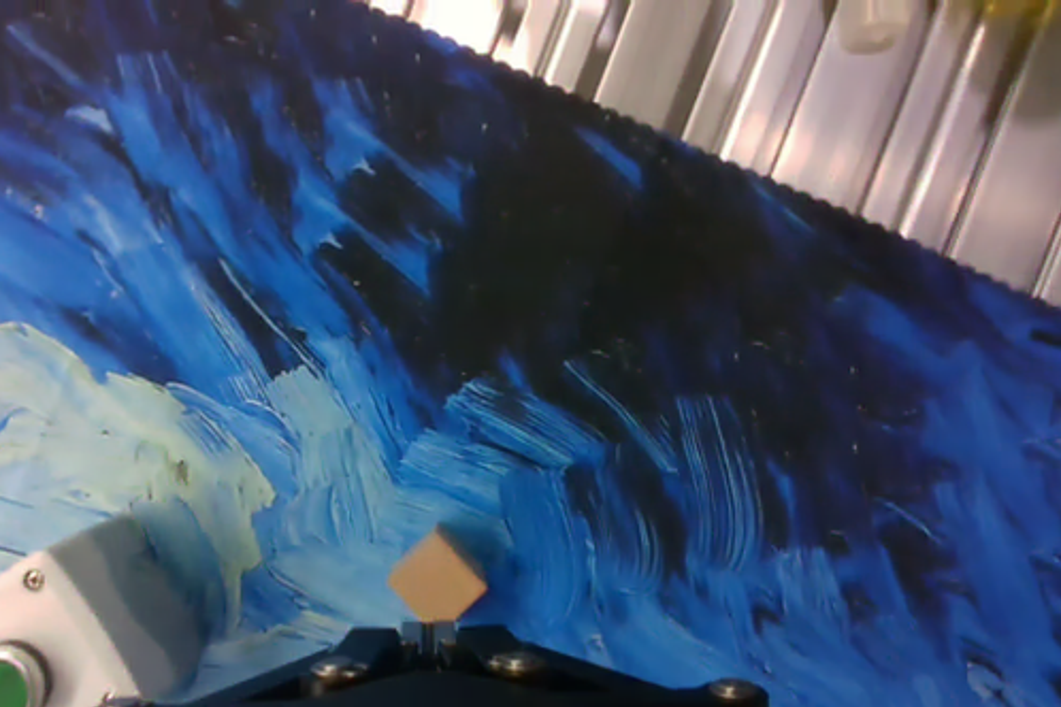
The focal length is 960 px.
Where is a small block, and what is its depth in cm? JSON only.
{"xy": [435, 582], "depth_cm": 38.3}
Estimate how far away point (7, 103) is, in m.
0.41
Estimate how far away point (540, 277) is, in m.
0.41
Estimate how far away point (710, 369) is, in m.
0.40
